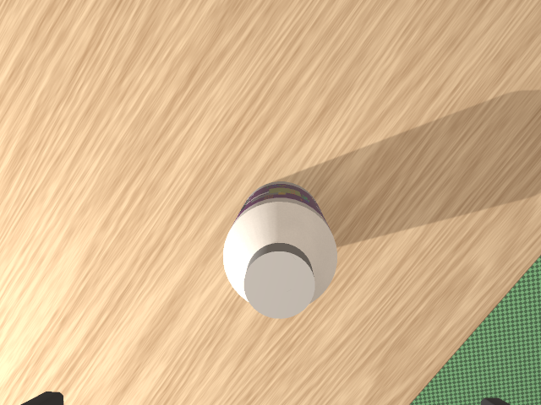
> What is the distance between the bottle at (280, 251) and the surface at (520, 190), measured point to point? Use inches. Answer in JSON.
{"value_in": 8.2}
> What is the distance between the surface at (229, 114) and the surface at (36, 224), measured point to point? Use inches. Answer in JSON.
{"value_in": 6.5}
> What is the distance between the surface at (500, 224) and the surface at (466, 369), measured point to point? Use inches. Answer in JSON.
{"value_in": 46.7}
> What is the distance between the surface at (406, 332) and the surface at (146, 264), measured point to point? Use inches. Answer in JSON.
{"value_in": 7.9}
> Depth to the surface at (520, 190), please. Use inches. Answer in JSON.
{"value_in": 11.0}
